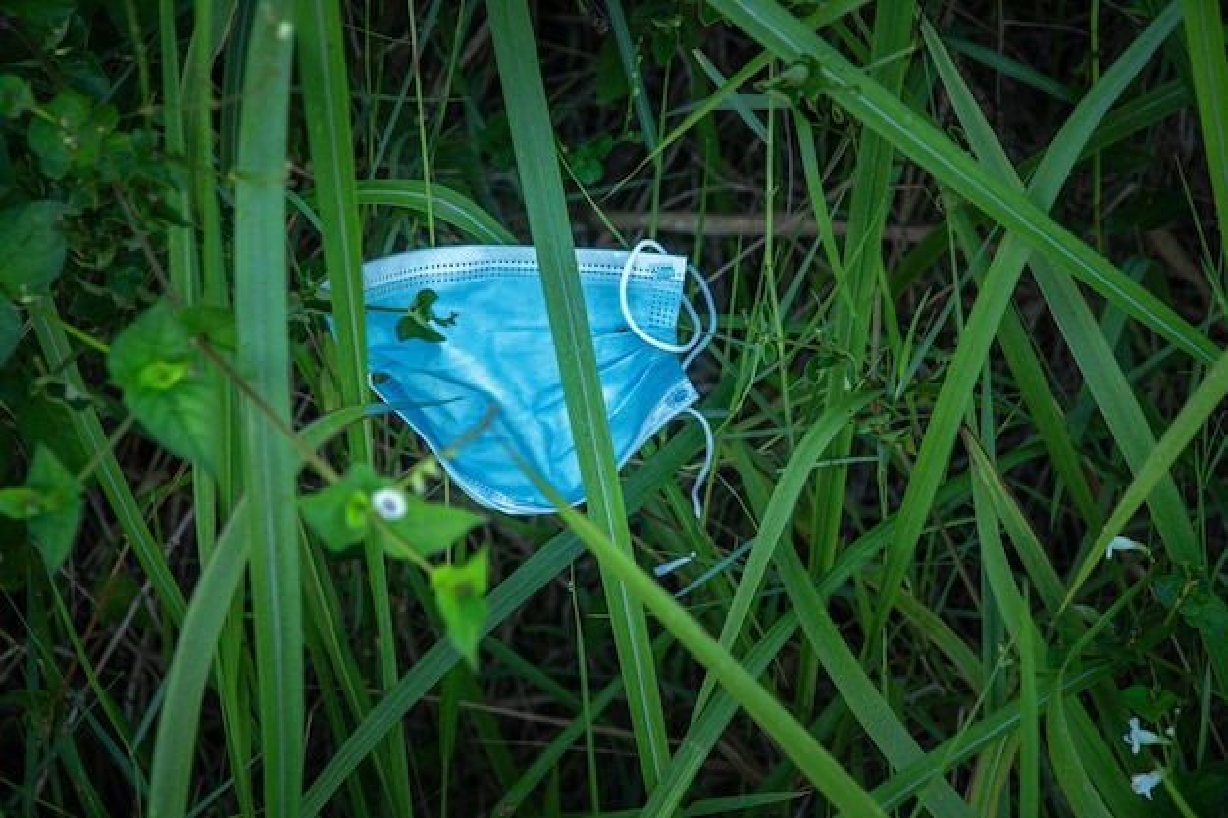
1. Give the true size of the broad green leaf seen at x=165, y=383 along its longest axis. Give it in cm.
Around 6.7 cm
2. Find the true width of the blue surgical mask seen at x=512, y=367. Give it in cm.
Around 17.3 cm
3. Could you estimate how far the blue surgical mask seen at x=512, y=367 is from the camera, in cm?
Around 91.8 cm
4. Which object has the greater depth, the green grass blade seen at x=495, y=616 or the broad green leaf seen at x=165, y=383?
The green grass blade
